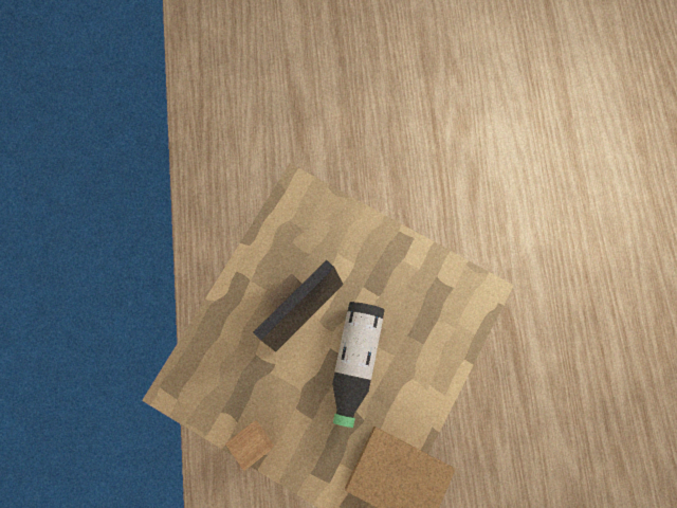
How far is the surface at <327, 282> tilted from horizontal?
73 deg
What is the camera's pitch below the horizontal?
78 deg
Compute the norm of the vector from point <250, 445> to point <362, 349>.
0.204 m
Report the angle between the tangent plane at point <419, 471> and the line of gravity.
90 deg
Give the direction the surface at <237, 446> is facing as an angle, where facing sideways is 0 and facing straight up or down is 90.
90 deg
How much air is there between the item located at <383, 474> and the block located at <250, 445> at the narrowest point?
0.118 m
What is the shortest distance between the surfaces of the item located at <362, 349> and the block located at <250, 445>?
0.093 m
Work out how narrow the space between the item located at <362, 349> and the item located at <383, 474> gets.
0.028 m
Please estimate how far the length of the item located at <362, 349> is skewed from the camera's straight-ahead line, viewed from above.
9 deg
